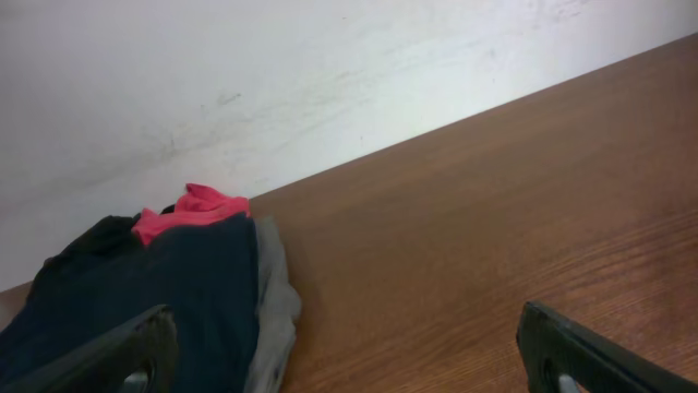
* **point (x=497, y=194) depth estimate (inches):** 17
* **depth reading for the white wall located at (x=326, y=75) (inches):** 22
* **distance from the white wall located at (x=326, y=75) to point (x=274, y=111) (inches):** 4
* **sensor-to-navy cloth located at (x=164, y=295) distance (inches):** 14
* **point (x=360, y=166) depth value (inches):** 24
